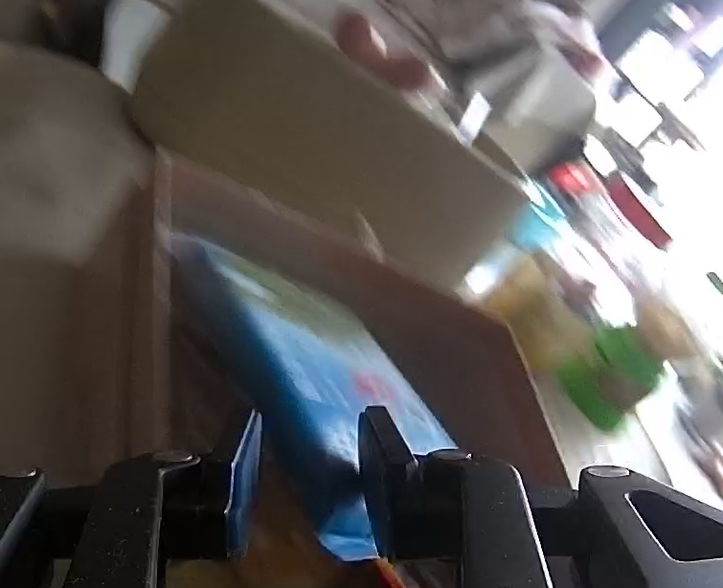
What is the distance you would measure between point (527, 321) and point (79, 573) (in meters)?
0.443

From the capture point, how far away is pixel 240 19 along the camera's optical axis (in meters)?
0.330

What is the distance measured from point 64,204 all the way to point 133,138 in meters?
0.080

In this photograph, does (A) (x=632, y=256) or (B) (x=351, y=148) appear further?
(A) (x=632, y=256)

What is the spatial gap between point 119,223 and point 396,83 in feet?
0.567

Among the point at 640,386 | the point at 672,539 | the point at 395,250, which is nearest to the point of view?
the point at 672,539

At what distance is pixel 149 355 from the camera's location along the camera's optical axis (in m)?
0.189

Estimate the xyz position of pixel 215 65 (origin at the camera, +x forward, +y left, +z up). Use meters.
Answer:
(0.339, 0.071, 0.113)

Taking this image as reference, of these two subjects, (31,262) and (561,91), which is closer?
(31,262)

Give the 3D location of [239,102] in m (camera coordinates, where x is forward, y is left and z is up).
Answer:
(0.346, 0.060, 0.095)

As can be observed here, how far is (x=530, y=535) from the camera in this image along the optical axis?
0.270 feet

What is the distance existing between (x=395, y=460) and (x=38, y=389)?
0.160m

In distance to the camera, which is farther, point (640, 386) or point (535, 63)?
point (535, 63)

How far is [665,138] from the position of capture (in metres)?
3.398

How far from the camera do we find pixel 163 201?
231 millimetres

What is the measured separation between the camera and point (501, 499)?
0.093m

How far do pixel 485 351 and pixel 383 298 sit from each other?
2.72 inches

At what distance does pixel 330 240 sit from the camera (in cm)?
28.8

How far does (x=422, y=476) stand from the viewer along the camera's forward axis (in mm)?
110

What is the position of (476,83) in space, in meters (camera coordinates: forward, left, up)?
(1.578, -0.267, 0.475)

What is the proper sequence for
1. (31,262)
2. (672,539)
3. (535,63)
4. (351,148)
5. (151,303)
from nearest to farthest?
(672,539) → (151,303) → (31,262) → (351,148) → (535,63)

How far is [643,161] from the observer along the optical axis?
11.679ft

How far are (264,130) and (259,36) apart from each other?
49 millimetres
